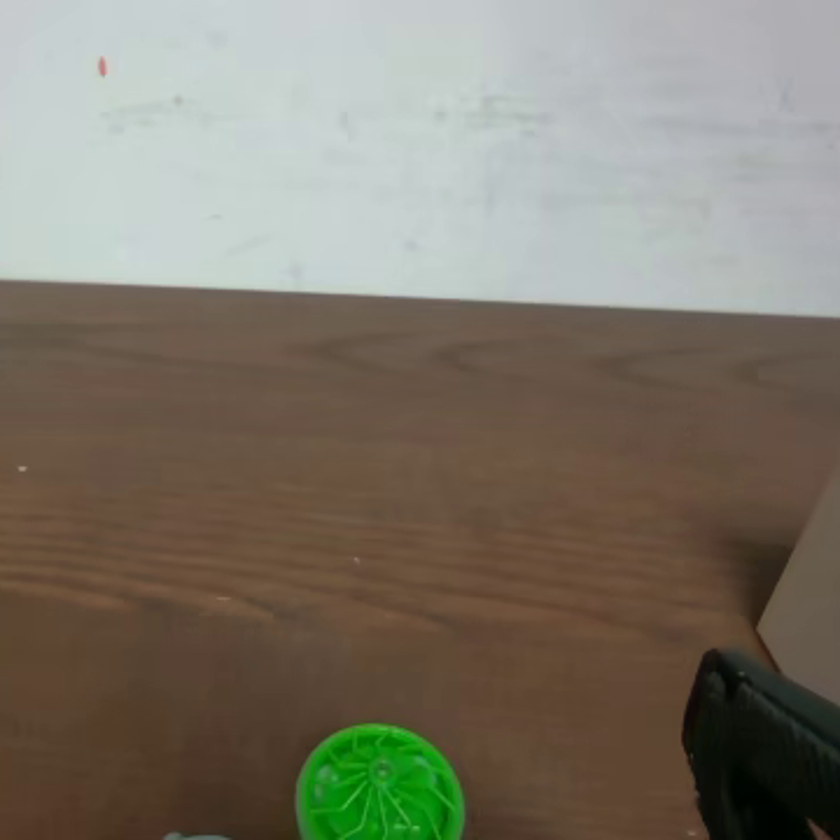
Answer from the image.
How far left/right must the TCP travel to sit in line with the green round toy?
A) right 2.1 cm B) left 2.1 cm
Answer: A
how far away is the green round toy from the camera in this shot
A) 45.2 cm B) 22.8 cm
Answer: B
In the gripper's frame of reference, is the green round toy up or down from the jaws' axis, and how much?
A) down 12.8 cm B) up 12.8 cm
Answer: A
